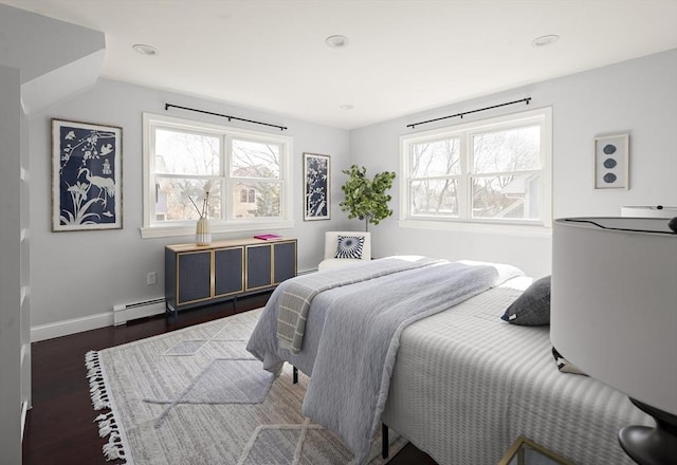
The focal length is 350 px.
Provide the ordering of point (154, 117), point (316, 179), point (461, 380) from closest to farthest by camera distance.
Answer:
point (461, 380) → point (154, 117) → point (316, 179)

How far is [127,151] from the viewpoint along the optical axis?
3600 mm

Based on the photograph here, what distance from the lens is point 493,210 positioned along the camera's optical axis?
4.23 metres

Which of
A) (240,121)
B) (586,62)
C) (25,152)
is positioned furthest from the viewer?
(240,121)

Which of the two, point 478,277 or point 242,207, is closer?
point 478,277

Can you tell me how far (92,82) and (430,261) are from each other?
3501 mm

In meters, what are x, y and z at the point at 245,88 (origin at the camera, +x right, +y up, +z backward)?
(-1.01, 1.57, -3.77)

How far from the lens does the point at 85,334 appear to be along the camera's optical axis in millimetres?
3271

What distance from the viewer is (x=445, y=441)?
1367 mm

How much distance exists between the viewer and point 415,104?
4.37 meters

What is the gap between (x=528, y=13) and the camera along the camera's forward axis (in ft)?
7.64

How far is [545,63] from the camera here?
3146 mm

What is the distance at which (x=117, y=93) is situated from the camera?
3512mm

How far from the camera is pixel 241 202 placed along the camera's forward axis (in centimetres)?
464

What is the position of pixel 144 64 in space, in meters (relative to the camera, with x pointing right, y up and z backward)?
(-1.76, 1.52, -3.15)

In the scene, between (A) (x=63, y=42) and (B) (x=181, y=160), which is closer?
(A) (x=63, y=42)

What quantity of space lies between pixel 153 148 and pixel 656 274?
433cm

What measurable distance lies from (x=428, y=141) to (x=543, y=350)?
384 centimetres

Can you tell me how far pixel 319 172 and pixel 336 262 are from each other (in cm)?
158

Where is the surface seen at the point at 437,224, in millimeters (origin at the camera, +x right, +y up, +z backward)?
(1323, 106, -4641)

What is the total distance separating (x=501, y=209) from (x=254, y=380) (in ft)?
11.0

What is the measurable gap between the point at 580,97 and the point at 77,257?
201 inches
